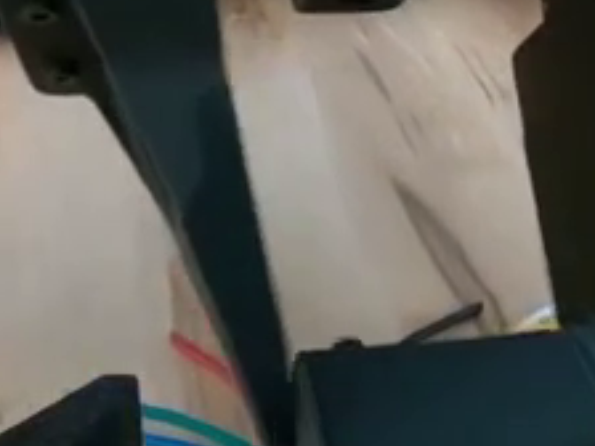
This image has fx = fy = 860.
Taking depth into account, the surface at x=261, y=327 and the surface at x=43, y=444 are 0.05 m apart.
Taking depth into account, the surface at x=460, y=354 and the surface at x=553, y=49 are 0.07 m apart.
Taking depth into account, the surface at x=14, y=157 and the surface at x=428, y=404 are 0.12 m apart.
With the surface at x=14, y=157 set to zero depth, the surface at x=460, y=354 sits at -0.07 m.
